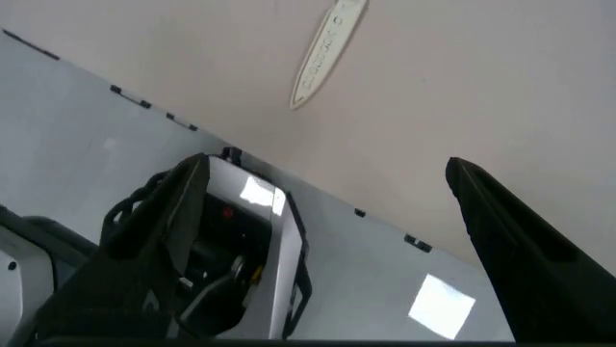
From where the camera sits, does point (542, 266) lie nearer than point (320, 113)? Write 1 for yes and 0 for no.
1
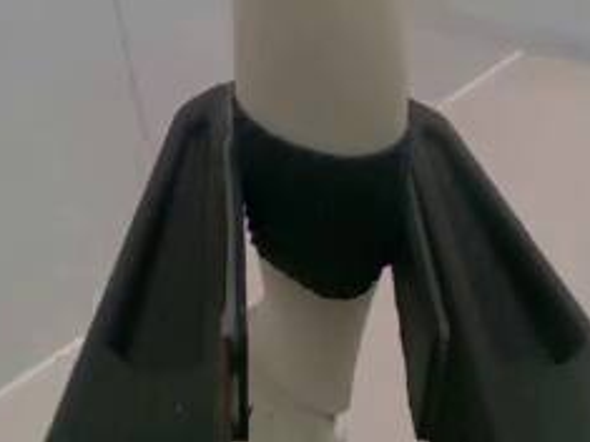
From where the camera sits, does point (355, 237) lie nearer than point (104, 174)? Write 1 for yes and 0 for no.
1
